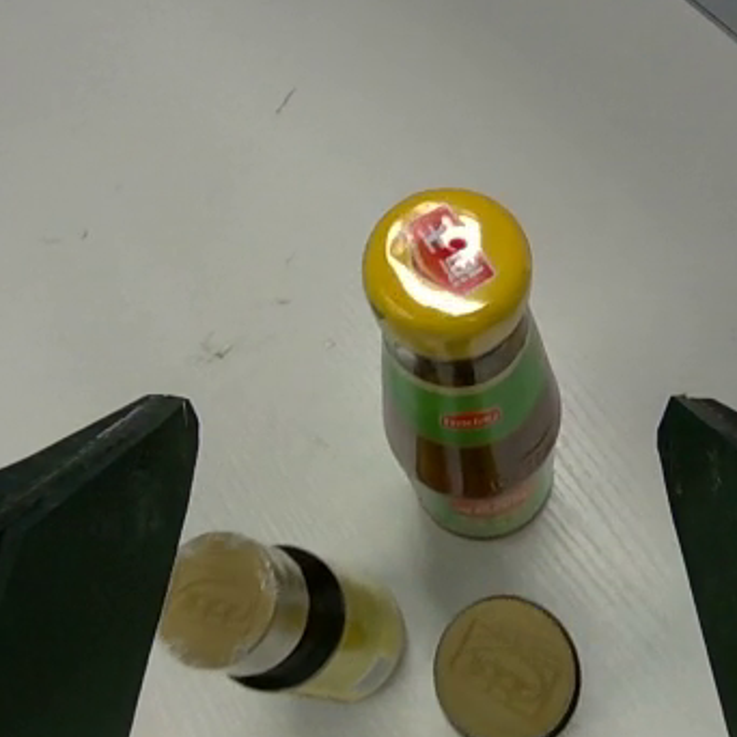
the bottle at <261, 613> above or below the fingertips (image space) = below
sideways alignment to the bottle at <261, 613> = 33 millimeters left
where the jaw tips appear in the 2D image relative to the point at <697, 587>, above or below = above
